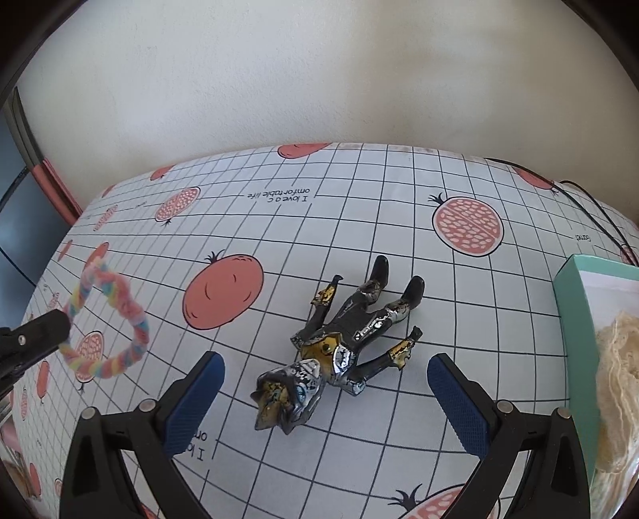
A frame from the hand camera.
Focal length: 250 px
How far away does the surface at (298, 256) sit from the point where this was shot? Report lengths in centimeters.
Estimated at 17.5 cm.
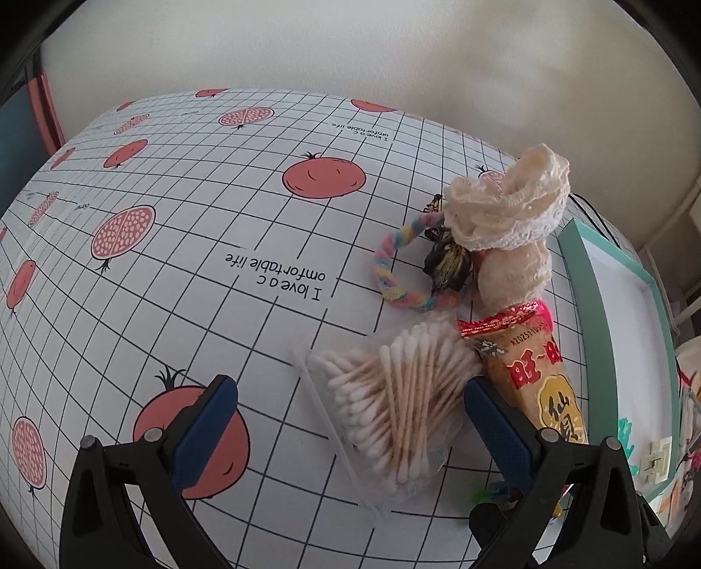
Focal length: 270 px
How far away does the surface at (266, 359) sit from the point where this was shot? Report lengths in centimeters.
Estimated at 13.3 cm.
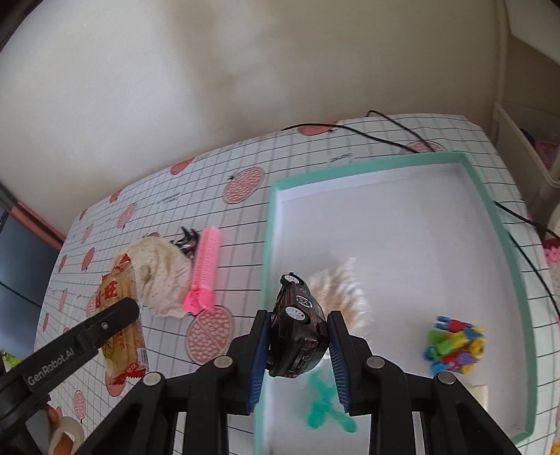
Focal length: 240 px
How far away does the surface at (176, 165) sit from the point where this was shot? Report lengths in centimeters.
Estimated at 48.8 cm.
